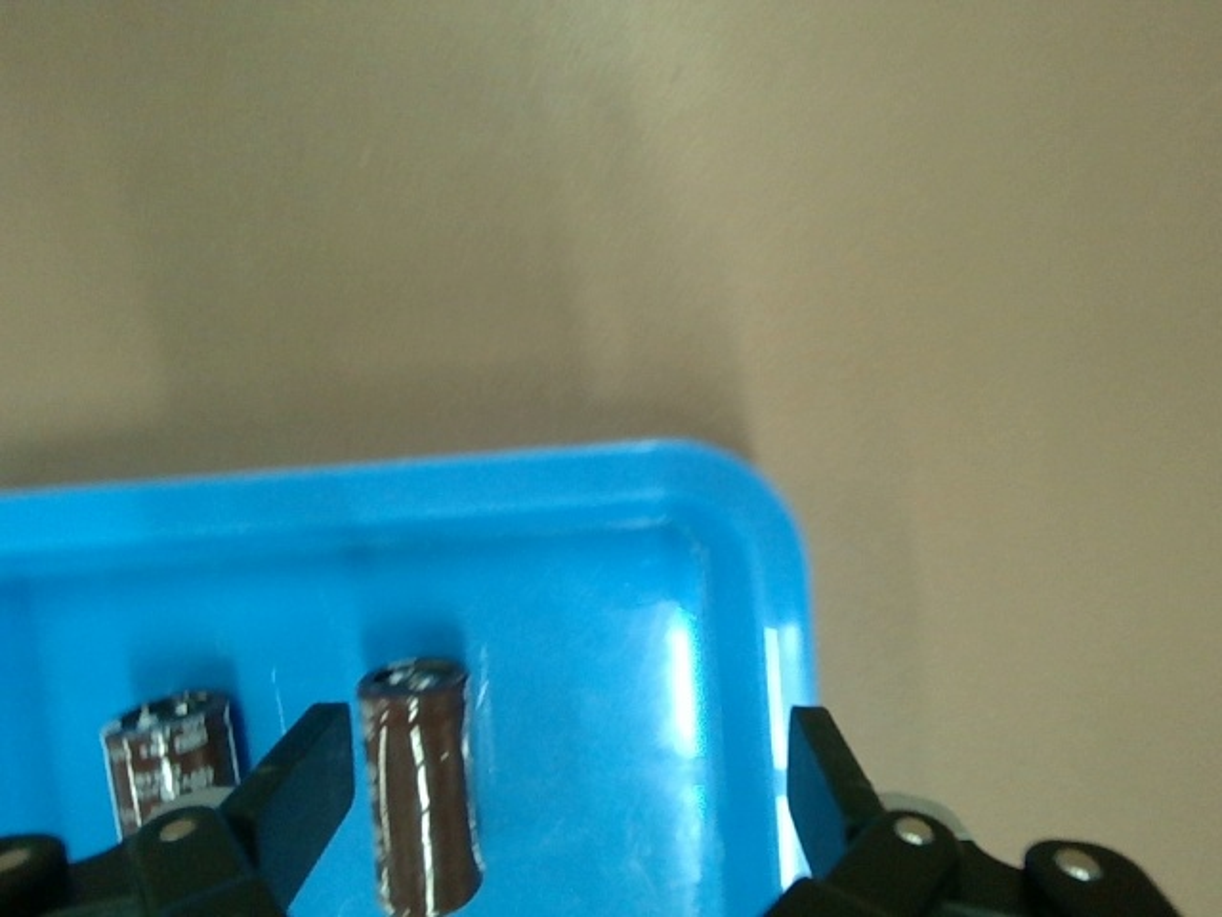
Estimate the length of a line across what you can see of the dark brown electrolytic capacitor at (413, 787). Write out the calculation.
Physical size ≈ 2.3 cm
Opposite edges: (370, 791), (466, 784)
Apparent size = √((466 - 370)² + (791 - 784)²) = 96 px
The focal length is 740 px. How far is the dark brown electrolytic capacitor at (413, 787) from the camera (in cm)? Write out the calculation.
Distance = focal length · physical size / apparent size = 740 · 2.3 / 96 = 17.7 cm
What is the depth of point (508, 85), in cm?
20.4
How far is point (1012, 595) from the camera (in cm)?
22.1
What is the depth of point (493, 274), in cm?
20.8
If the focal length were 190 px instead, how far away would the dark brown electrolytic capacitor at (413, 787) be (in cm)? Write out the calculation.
Distance = focal length · physical size / apparent size = 190 · 2.3 / 96 = 4.6 cm
